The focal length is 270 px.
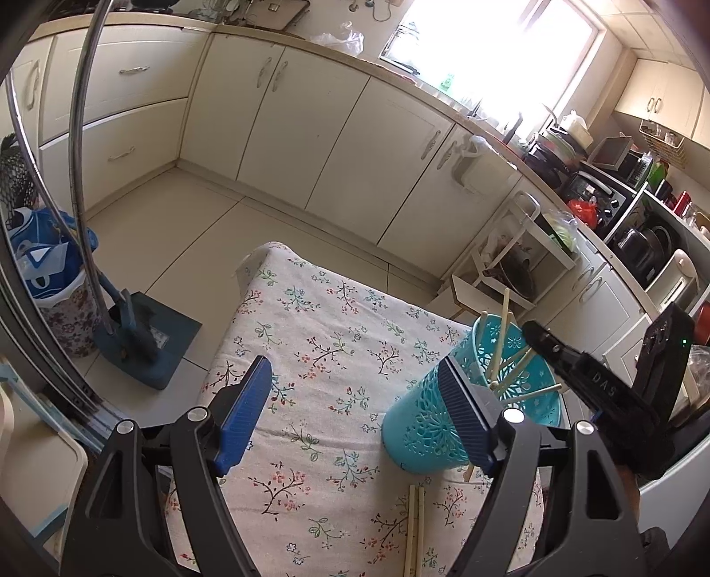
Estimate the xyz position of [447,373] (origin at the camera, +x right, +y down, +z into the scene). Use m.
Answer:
(0.039, 0.035, 0.105)

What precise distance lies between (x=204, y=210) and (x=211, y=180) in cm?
24.3

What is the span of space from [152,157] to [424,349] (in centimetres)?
132.0

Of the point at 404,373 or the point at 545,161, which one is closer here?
the point at 404,373

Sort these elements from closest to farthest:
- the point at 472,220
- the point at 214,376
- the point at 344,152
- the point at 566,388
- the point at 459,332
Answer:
the point at 214,376 < the point at 459,332 < the point at 566,388 < the point at 344,152 < the point at 472,220

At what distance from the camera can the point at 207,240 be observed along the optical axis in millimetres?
932

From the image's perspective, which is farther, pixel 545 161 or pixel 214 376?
pixel 545 161

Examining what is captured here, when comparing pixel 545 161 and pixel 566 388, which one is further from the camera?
pixel 545 161

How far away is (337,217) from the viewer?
122.7 centimetres

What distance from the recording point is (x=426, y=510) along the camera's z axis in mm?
221

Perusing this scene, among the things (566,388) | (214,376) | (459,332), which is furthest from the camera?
(566,388)

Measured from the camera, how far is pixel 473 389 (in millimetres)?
89

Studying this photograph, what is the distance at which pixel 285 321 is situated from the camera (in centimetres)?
32.0

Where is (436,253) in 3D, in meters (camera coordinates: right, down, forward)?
(0.399, -0.169, 1.264)

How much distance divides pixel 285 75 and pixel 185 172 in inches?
28.53

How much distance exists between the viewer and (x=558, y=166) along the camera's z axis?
109.9 centimetres

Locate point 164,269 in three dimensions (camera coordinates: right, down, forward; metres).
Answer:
(-0.632, -0.066, 0.756)

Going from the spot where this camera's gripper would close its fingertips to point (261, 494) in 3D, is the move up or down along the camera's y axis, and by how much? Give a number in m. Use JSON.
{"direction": "down", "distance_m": 0.142}

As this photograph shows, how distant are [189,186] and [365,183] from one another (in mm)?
844

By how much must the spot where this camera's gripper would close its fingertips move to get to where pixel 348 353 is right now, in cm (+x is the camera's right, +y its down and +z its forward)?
(-0.6, 4.6, 20.3)

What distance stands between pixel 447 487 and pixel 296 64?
4.210 ft

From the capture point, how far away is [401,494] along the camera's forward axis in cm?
22.9

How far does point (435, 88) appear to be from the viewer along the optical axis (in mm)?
1194

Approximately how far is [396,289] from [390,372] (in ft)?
3.070

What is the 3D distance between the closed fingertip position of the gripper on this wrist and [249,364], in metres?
0.173

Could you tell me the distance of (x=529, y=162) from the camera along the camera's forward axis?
121.7 cm

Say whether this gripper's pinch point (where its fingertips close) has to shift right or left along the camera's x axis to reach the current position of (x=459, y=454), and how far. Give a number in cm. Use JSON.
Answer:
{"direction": "right", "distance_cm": 9.2}
